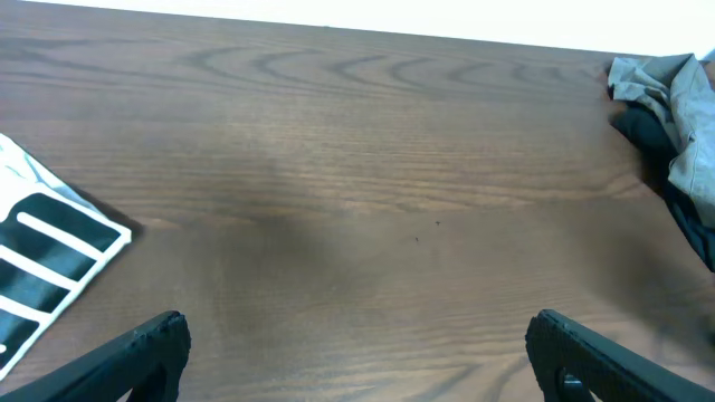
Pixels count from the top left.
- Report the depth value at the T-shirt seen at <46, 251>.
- 28.3 centimeters, roughly.
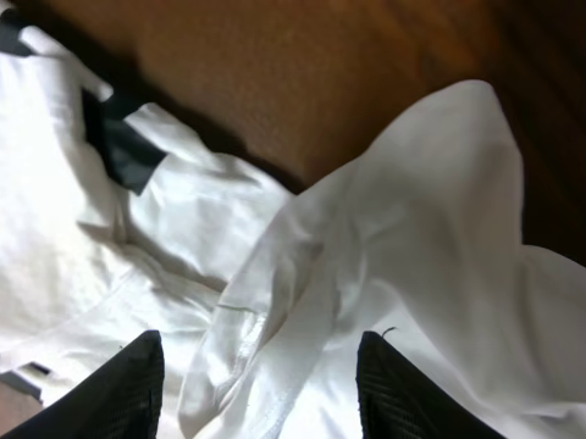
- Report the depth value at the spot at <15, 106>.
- 14.1 centimeters, roughly.
